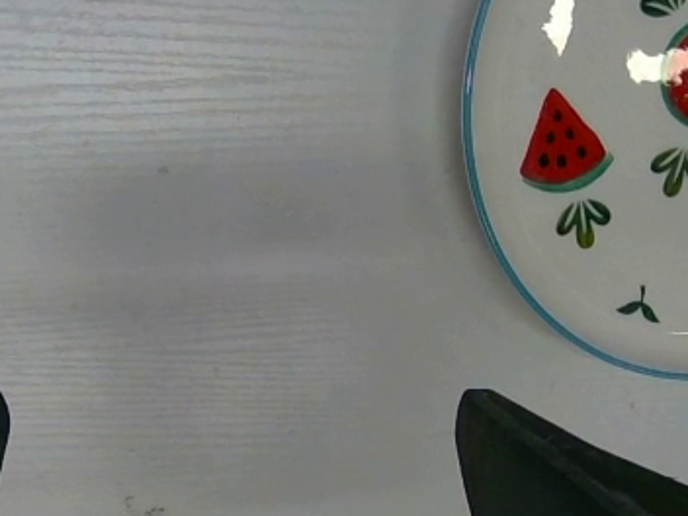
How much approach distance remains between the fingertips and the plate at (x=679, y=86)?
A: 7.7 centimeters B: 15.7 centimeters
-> B: 15.7 centimeters
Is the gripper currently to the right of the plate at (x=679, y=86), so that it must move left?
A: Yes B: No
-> B: No
